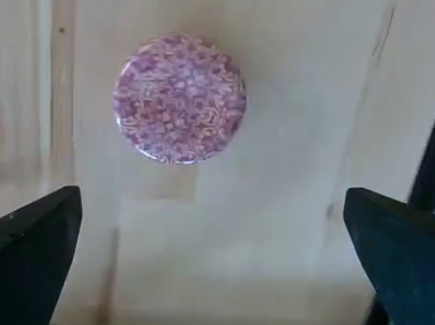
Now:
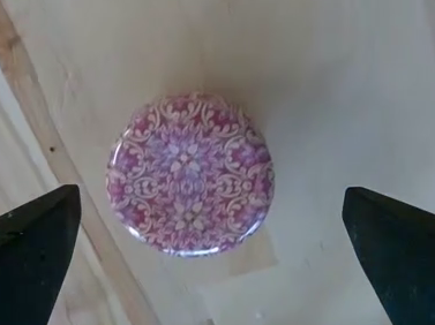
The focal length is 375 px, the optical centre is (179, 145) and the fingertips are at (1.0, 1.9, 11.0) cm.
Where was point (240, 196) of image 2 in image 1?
[213, 127]
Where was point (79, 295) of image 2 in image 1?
[15, 165]
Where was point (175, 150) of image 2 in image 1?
[186, 73]
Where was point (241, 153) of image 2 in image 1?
[229, 97]
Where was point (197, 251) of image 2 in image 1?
[159, 156]
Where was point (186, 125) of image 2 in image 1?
[204, 58]
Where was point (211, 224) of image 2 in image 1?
[183, 139]
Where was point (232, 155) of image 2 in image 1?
[223, 95]
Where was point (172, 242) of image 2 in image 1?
[147, 141]
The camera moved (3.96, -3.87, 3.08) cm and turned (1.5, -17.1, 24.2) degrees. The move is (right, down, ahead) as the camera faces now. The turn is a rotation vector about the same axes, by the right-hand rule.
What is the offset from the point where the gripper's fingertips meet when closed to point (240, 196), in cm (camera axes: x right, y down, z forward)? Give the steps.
Match in image 1: (213, 127)
Lens distortion: small
With the camera's turn undone = (213, 127) rotated by (-1.5, 17.1, -24.2) degrees = (320, 98)
Disparity in y = 98 - 196 = -98 px
Pixels from centre = 98 - 145 = -47 px
Depth = (focal length · move down - pixels from centre · move ahead) / disparity = (375 · (-3.87) - (-47) · 3.08) / (-98) = (-1451.25 - (-144.76)) / (-98) = -1306.49 / (-98) = 13.3 cm
Right of the camera = (x - centre x) · depth / focal length = (240 - 179) · 13.3 / 375 = 2.2 cm
Down from the camera = (y - centre y) · depth / focal length = (196 - 145) · 13.3 / 375 = 1.8 cm
Offset = (right, down, depth) - fingertips = (2.2, 1.8, 13.3) - (1.0, 1.9, 11.0) = (1.2, -0.1, 2.3) cm
Is that point where the fingertips would close? no
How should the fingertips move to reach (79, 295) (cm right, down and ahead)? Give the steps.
Match in image 1: (15, 165)
Lens distortion: small
With the camera's turn undone = (15, 165) rotated by (-1.5, 17.1, -24.2) degrees = (155, 211)
Disparity in y = 211 - 295 = -84 px
Pixels from centre = 211 - 145 = 66 px
Depth = (focal length · move down - pixels from centre · move ahead) / disparity = (375 · (-3.87) - 66 · 3.08) / (-84) = (-1451.25 - 203.28) / (-84) = -1654.53 / (-84) = 19.7 cm
Right of the camera = (x - centre x) · depth / focal length = (79 - 179) · 19.7 / 375 = -5.3 cm
Down from the camera = (y - centre y) · depth / focal length = (295 - 145) · 19.7 / 375 = 7.9 cm
Offset = (right, down, depth) - fingertips = (-5.3, 7.9, 19.7) - (1.0, 1.9, 11.0) = (-6.3, 6.0, 8.7) cm
Is that point where the fingertips would close? no
